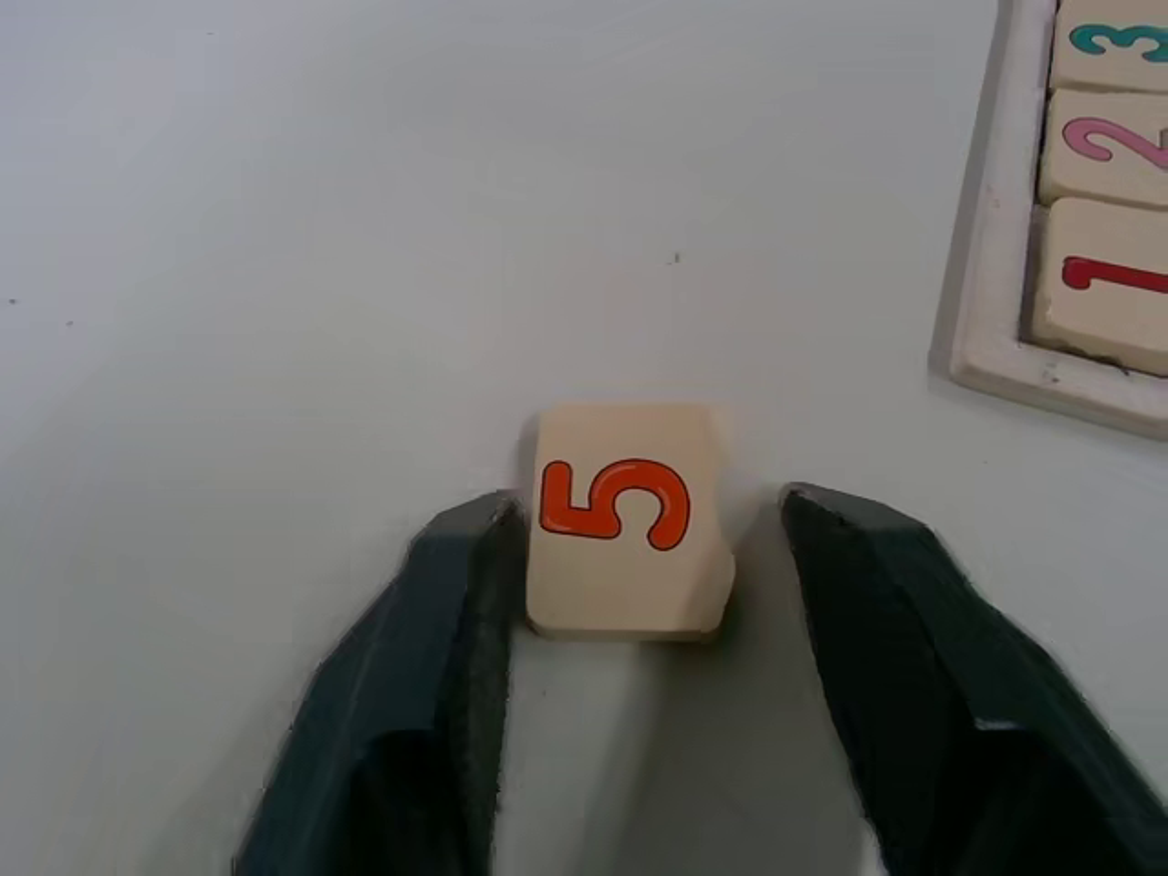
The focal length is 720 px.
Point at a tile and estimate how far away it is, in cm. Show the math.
Location: (630, 561)
Edge pixels: (531, 521), (718, 521)
Apparent size = 718 − 531 = 187 px
Real size ≈ 2.6 cm
Depth = focal length × real size ÷ apparent size = 720 × 2.6 ÷ 187 = 10.0 cm
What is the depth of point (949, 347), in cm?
11.6
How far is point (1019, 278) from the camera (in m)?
0.122
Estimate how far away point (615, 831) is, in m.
0.082
